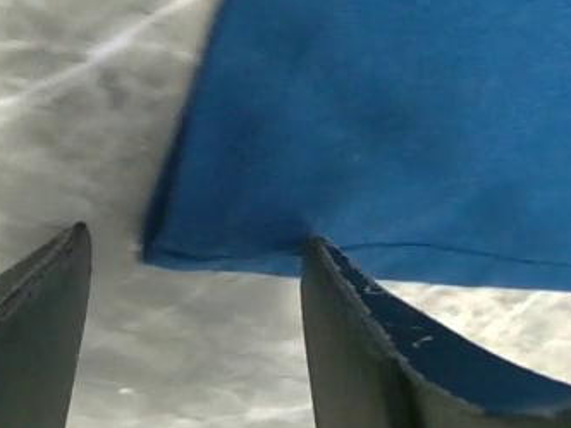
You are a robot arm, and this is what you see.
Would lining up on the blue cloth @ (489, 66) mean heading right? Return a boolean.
true

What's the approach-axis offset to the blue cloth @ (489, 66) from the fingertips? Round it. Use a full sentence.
Moving straight along its axis, the tool tip reaches the level of the blue cloth @ (489, 66) after 4 cm.

